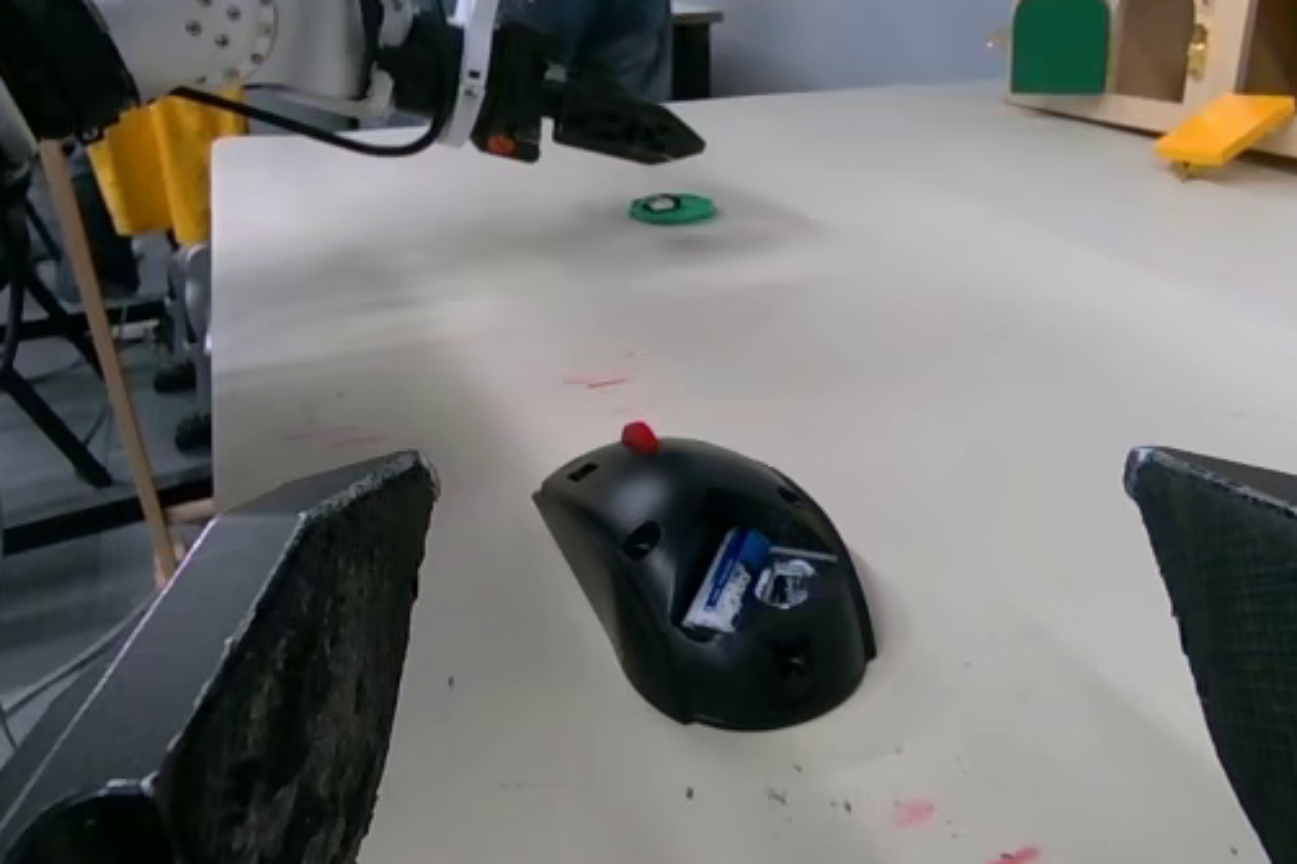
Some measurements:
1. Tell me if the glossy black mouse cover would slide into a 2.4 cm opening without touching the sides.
no
